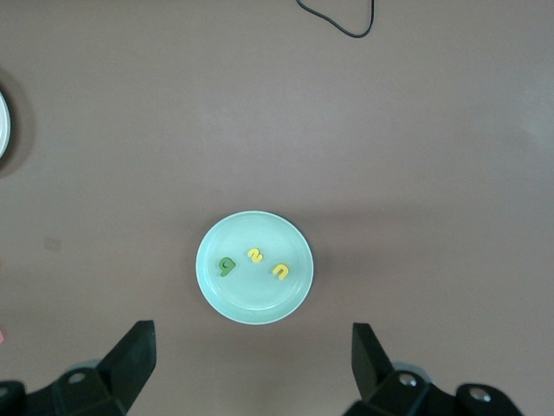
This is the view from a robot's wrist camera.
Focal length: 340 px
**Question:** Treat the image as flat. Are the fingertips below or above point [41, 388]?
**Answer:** above

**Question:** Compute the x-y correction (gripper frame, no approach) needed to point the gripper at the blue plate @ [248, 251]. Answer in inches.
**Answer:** left by 1.5 inches; down by 2.4 inches

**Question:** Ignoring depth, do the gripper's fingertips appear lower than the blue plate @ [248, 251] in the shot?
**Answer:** yes

